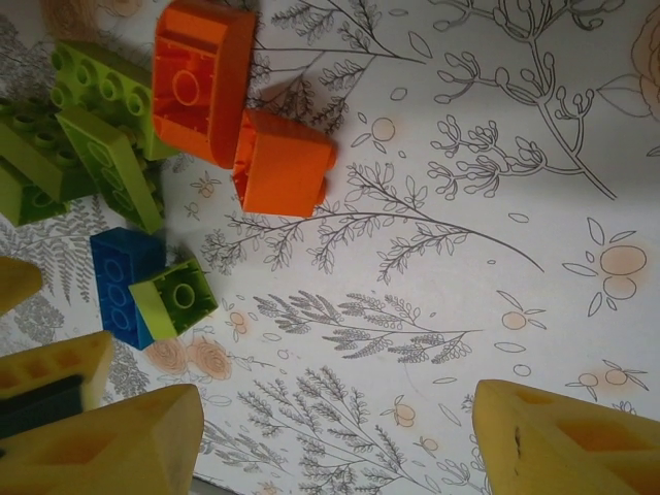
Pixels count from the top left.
Moving the longer orange lego at (202, 36) over to the small lime green brick at (26, 203) requires a horizontal shift in the frame to the left.
toward the small lime green brick at (26, 203), the camera-relative depth direction for the longer orange lego at (202, 36): farther
The way the longer orange lego at (202, 36) must go, vertically in the frame, to land at the small lime green brick at (26, 203) is down.
